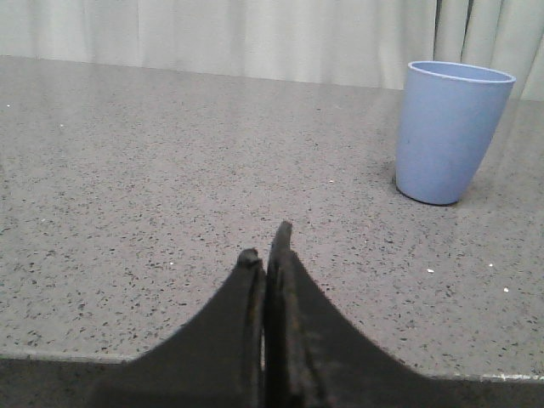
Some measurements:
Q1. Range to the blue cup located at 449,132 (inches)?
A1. Approximately 12.4 inches.

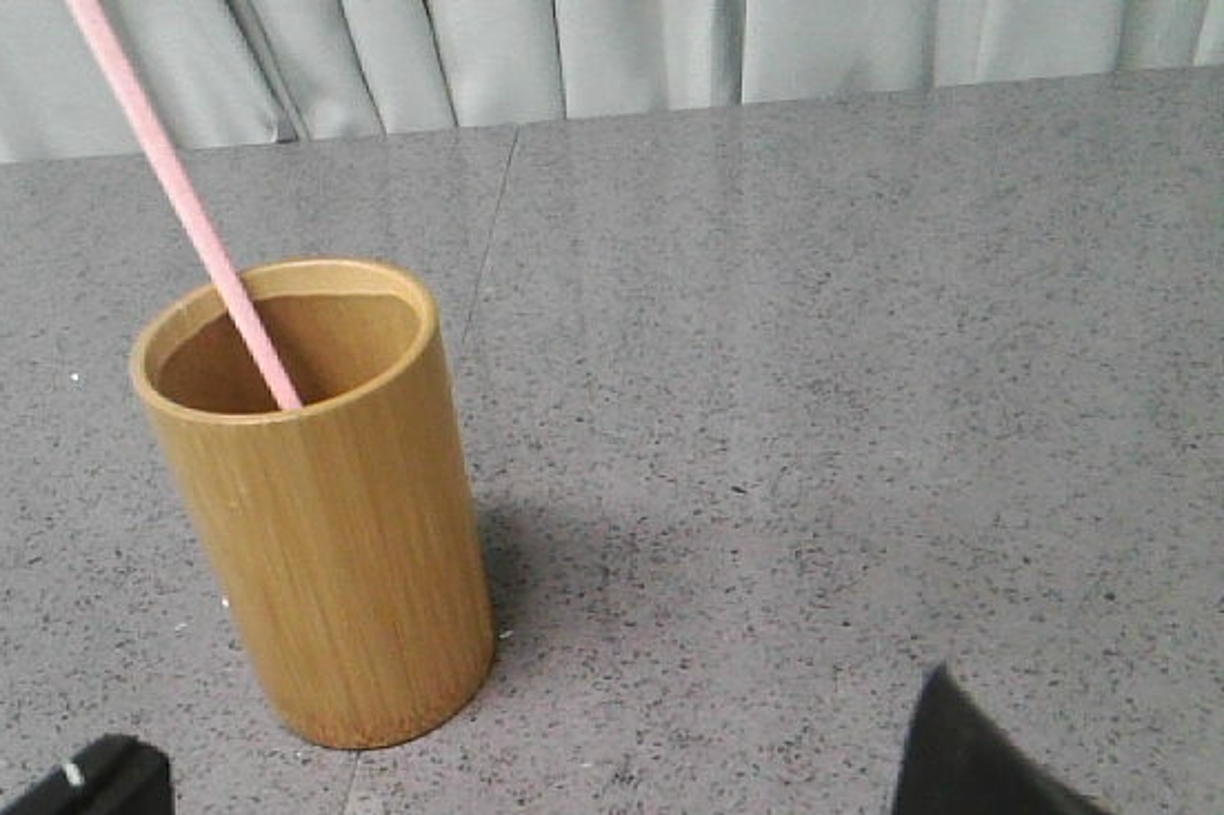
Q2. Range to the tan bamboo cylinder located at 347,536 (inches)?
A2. Approximately 11.3 inches.

